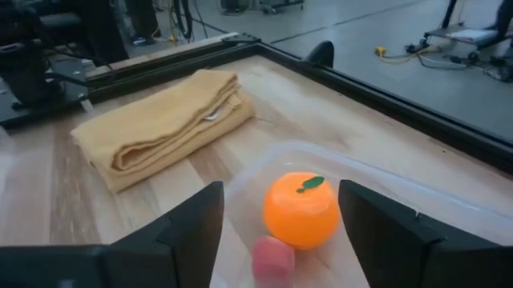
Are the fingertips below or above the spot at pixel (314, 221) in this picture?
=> above
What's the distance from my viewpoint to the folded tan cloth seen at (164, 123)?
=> 28.2cm
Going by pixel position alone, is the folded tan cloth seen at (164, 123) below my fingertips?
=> no
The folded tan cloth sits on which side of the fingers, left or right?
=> left
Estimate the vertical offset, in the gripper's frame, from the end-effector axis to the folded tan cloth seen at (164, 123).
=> down 2.1cm
